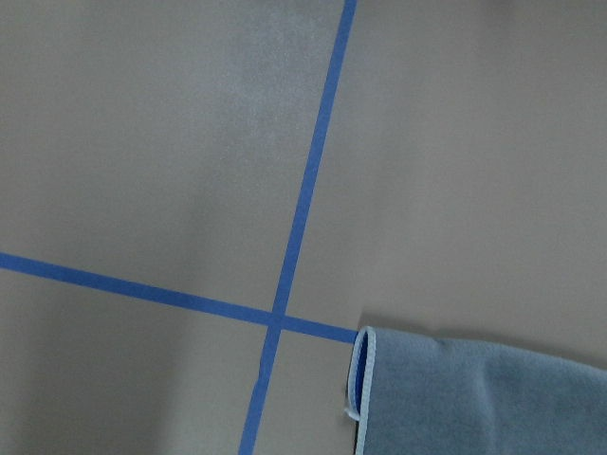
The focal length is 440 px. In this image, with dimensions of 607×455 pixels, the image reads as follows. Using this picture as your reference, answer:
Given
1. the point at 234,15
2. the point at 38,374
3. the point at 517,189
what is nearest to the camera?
the point at 38,374

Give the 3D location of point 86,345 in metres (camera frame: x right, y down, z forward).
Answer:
(-0.148, 0.081, 0.297)

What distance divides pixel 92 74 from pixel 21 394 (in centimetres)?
22.7

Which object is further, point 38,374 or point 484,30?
point 484,30

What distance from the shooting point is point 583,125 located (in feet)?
1.264

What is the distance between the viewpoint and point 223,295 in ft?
1.038

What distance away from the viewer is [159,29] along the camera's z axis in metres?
0.333

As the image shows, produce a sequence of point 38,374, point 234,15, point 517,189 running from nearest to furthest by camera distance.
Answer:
point 38,374
point 234,15
point 517,189

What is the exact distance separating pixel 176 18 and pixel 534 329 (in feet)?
1.230

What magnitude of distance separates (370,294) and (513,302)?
0.397 ft

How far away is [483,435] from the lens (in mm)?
332

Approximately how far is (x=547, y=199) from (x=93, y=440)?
39.1 cm

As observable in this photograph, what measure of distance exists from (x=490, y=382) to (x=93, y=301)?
11.58 inches

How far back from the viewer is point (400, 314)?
1.108 feet

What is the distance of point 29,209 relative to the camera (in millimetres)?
302

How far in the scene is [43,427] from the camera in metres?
0.287

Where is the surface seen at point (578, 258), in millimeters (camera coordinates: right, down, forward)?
(231, 27, 369)

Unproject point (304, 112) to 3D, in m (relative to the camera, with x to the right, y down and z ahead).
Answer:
(0.000, -0.089, 0.344)

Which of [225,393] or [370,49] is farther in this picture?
[370,49]

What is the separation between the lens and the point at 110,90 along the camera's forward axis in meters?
0.321

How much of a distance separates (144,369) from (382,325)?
0.571ft

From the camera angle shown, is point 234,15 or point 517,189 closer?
point 234,15

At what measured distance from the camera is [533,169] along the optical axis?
1.219 feet
